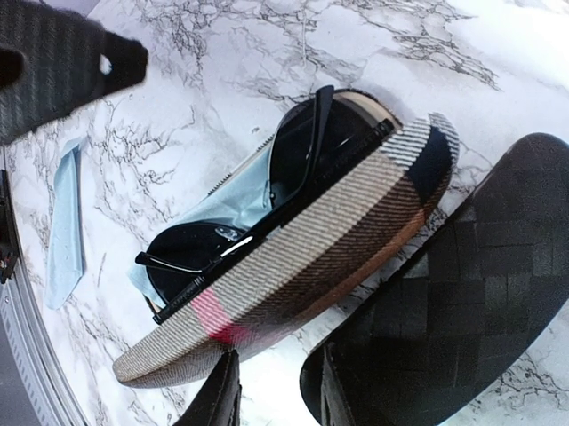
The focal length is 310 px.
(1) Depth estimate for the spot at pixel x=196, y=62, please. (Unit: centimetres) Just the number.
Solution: 21.7
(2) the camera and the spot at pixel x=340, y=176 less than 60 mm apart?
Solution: No.
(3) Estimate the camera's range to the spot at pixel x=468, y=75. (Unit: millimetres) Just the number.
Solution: 136
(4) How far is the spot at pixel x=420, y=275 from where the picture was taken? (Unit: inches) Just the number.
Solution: 3.8
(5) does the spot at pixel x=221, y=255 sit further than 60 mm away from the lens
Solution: Yes.
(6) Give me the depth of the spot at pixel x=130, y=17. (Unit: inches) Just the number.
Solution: 11.5
